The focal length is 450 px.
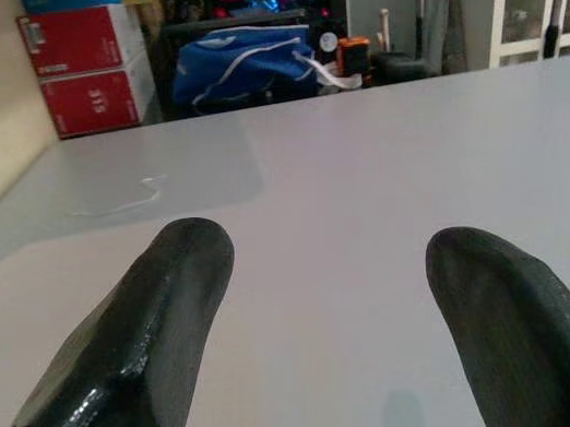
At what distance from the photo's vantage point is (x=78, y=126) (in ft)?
2.671

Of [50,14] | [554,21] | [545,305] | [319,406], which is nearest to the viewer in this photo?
[545,305]

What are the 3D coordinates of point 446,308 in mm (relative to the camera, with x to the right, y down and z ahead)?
(36, 21, 99)

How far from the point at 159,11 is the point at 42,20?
0.495 meters

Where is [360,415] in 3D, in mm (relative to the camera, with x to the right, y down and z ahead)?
(38, 102, 227)

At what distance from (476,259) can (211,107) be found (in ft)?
2.847

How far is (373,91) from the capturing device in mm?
819

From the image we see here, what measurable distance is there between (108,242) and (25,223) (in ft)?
0.401

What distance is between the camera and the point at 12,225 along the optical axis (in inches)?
18.69

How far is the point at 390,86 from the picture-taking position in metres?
0.834

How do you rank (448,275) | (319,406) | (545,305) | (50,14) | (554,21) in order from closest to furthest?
(545,305)
(448,275)
(319,406)
(50,14)
(554,21)

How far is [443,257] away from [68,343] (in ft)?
0.248

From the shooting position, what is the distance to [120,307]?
6.7cm

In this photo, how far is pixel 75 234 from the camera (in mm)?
443

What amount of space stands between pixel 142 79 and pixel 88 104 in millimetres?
154

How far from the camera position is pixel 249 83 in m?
0.872

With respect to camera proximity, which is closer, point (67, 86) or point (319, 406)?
point (319, 406)

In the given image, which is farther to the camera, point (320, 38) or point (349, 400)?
point (320, 38)

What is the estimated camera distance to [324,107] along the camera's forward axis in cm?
77.1

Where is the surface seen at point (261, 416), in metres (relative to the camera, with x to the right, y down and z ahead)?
(-0.012, 0.105, 0.233)

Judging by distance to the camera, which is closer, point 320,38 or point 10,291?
point 10,291

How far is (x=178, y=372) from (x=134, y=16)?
3.492 feet

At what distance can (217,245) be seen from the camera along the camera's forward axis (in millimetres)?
98
